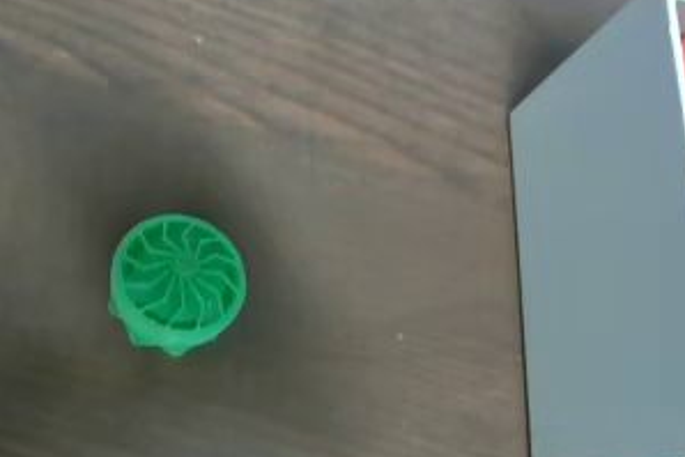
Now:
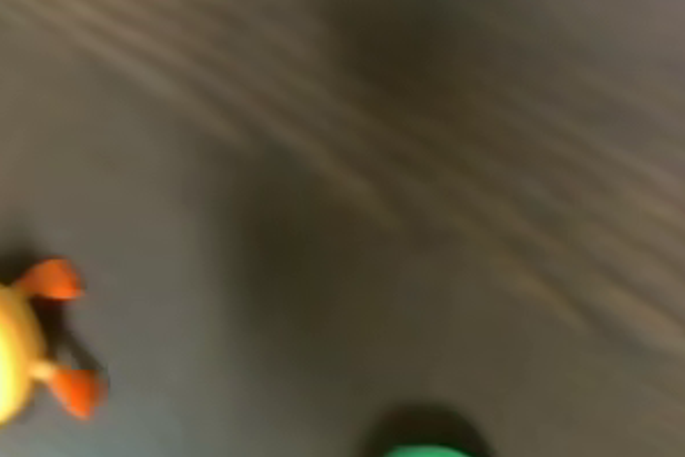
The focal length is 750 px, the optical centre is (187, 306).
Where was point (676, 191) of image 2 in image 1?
[303, 29]
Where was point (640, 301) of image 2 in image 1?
[300, 106]
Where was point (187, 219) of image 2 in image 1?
out of view
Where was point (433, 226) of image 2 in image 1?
[128, 76]
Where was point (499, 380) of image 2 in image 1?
[212, 178]
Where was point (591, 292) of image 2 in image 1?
[263, 105]
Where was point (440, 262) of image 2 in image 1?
[140, 101]
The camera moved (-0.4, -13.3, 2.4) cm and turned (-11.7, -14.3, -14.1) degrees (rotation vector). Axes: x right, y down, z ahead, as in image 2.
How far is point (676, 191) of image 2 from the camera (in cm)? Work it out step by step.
Same point in image 1: (303, 29)
Lens distortion: too large to triangulate
Estimated depth ≈ 28.0 cm
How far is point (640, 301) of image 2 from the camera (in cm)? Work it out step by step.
Same point in image 1: (300, 106)
Lens distortion: small
Corrected for the turn = (300, 106) rotated by (11.7, 14.3, 14.1) degrees = (596, -29)
Parallax in y = -29 - 301 = -330 px
Pixels from centre = -29 - 306 = -335 px
Depth = (focal length × move down - pixels from centre × move ahead) / parallax = (750 × (-13.3) - (-335) × 2.4) / (-330) = (-9975 - (-804)) / (-330) = -9171 / (-330) = 27.8 cm
